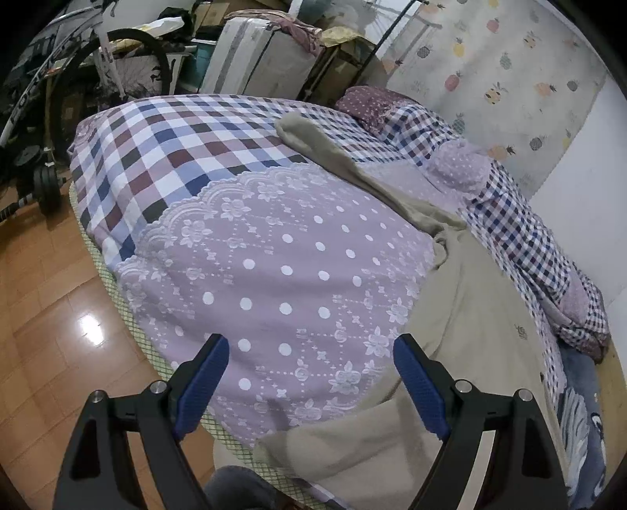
The spot at pixel (187, 352) closer than 10 cm to the lens?
No

Determine whether the spot at pixel (212, 166) is positioned at a distance of less than 30 cm from the camera.
Yes

Tell me the distance from the viewpoint to the spot at pixel (400, 148). I need it in centimeters.
74.1

